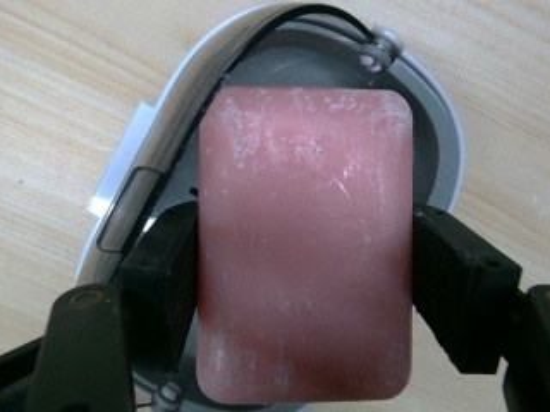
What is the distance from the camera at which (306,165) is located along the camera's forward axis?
74mm

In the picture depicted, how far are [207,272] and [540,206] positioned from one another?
0.147 metres

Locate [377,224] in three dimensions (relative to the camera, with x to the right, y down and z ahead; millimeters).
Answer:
(21, 4, 76)

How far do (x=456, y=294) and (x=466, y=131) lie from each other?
100 millimetres

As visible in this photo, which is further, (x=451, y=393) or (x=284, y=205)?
(x=451, y=393)

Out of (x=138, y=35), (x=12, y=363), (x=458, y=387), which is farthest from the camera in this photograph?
(x=458, y=387)

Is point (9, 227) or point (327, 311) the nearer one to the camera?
point (327, 311)

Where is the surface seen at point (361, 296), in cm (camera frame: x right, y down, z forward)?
(1.8, 1.9, 7.7)

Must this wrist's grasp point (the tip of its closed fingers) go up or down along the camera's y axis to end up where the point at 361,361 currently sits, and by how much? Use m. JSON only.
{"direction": "down", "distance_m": 0.026}

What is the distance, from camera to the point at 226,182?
0.242ft

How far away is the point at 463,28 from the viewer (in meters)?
0.143

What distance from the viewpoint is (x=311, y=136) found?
73 mm

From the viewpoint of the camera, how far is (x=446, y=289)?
7.4 centimetres

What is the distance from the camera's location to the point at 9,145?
0.490 feet

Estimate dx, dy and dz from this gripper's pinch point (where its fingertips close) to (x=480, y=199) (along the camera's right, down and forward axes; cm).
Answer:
(7.8, -0.9, 4.2)

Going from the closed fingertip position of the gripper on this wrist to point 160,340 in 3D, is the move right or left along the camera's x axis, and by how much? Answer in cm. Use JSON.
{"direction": "left", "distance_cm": 2.8}

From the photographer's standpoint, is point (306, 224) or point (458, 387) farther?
point (458, 387)

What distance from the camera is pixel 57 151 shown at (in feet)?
0.492

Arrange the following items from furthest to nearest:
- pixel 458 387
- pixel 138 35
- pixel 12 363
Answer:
pixel 458 387
pixel 138 35
pixel 12 363

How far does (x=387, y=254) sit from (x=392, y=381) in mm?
28

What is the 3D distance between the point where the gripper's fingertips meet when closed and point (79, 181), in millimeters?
97

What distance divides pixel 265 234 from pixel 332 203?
0.048 feet

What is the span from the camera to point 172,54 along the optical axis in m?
0.144

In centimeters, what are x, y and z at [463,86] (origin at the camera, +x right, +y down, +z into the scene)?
(7.4, -4.7, 14.7)

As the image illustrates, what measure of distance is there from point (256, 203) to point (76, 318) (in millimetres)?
37

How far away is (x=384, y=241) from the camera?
3.03 inches

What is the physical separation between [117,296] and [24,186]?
118mm
